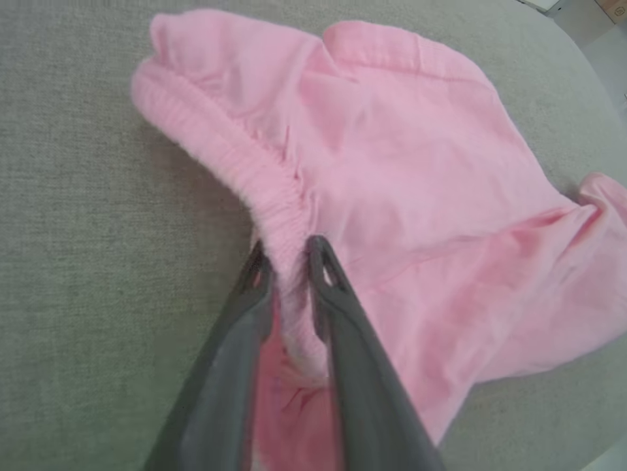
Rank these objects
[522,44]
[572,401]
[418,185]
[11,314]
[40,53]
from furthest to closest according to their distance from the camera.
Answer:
[522,44]
[572,401]
[418,185]
[40,53]
[11,314]

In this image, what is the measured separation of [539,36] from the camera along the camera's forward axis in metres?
0.373

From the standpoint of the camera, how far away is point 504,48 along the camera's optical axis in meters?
0.306

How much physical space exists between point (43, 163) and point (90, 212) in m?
0.025

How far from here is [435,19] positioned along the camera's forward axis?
0.264 meters

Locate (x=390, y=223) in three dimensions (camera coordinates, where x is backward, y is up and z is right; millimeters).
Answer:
(-143, 6, 34)

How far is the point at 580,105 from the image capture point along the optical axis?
355mm

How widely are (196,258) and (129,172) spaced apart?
43 millimetres

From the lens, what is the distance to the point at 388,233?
0.469 feet

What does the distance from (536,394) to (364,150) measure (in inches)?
7.21

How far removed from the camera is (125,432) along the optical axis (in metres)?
0.102

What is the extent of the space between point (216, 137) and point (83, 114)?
0.205ft

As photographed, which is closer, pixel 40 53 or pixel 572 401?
pixel 40 53

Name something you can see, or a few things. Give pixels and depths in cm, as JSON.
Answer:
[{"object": "gathered waistband", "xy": [228, 150], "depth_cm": 10.1}]

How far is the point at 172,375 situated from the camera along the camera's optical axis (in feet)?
0.365

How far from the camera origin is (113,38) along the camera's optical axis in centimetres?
12.8

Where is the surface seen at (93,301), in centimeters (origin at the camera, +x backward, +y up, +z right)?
(-10.3, -2.3, -7.7)

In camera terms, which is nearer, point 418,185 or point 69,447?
point 69,447
